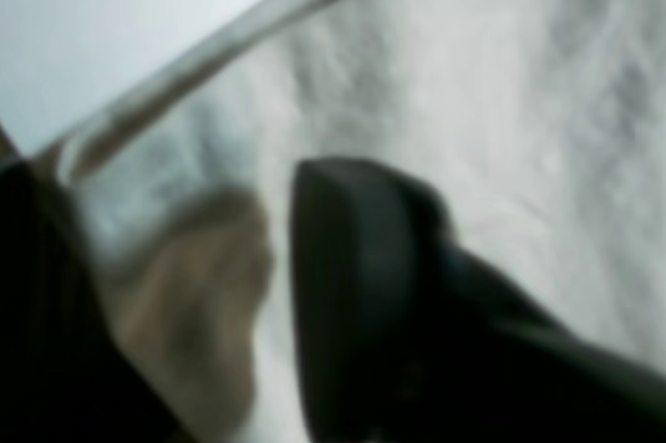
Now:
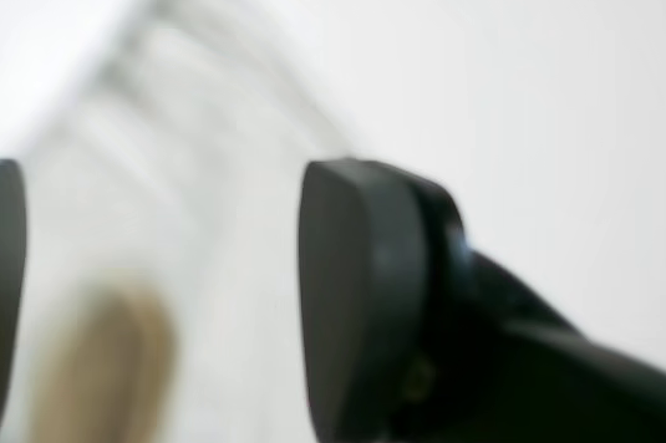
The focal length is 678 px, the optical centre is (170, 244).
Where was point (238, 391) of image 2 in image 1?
out of view
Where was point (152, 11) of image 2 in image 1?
out of view
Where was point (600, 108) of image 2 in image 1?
out of view
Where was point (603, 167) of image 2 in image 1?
out of view
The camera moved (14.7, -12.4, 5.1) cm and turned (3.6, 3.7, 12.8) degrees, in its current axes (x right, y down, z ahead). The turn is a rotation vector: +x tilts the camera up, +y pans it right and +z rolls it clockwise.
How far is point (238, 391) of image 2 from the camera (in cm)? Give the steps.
Match in image 1: out of view, so can't triangulate
Estimated depth ≈ 16.9 cm
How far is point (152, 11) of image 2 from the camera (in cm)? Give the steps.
Match in image 1: out of view, so can't triangulate
Estimated depth ≈ 17.0 cm
